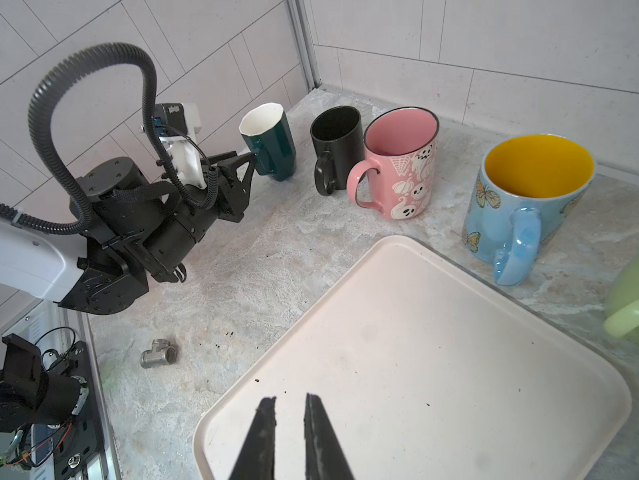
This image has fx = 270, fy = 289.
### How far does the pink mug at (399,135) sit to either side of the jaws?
Close to 6.2 inches to the right.

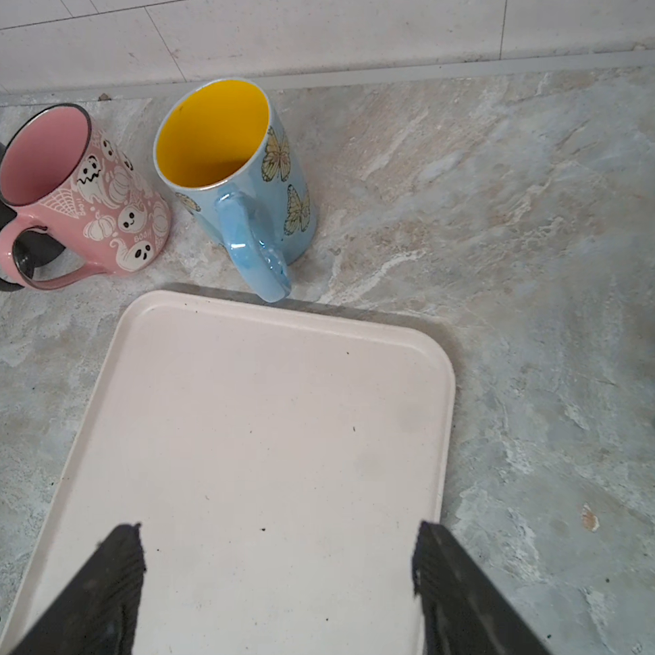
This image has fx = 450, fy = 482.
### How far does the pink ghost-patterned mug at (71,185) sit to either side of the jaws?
Close to 5.5 inches to the left.

